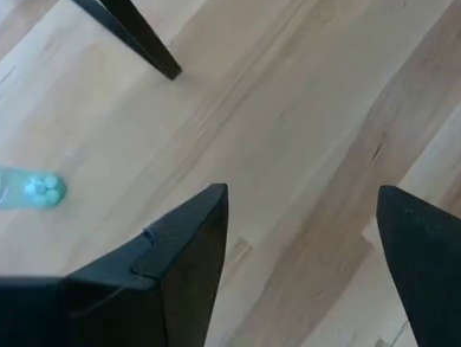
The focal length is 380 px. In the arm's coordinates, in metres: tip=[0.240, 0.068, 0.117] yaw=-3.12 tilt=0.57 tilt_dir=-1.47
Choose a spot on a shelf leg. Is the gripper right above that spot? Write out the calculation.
Shelf leg: pixel (119, 17)
Where the gripper would land: (304, 214)
Offset right in the image ≈ -0.089 m
Offset up in the image ≈ 0.093 m
Image right, in the arm's axes = (cos(yaw), sin(yaw)) = (cos(-3.12), sin(-3.12)) = (-1.000, -0.022)
Image up, in the arm's axes = (-sin(yaw), cos(yaw)) = (0.022, -1.000)
Move = offset right × image right + offset up × image up = -0.089 × (-1.000, -0.022) + 0.093 × (0.022, -1.000) = (0.091, -0.091) m
Goal = tip + move = (0.240, 0.068) + (0.091, -0.091) = (0.331, -0.023) m
Length of the move = √(0.091² + (-0.091)²) = 0.129 m
Lined up (within 0.02 m)? 0.129 ≥ 0.02, so no
